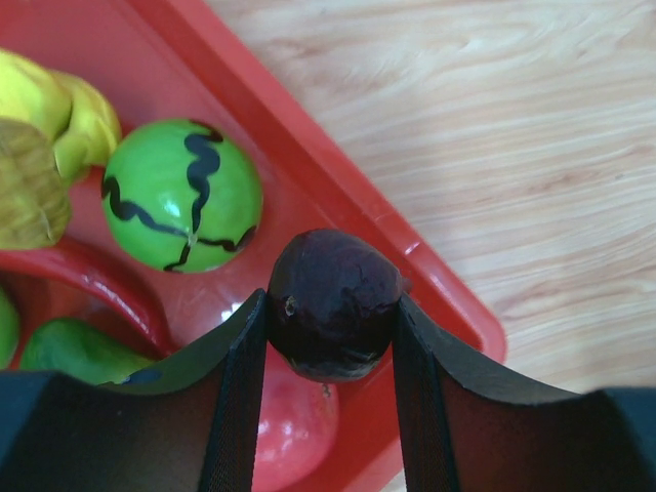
**The green ball seen at (180, 187) width? [cm]**
7.6 centimetres

**Give me the width of the dark purple fruit seen at (335, 291), please. [cm]**
4.3 centimetres

**So how far away from us is the green ball seen at (180, 187) in this picture? [cm]**
18.3 centimetres

**What's the range from the camera to the dark purple fruit seen at (335, 291)? [cm]**
12.5 centimetres

**Determine the distance from the green ball seen at (180, 187) to the dark purple fruit seen at (335, 291). [cm]**
10.0 centimetres

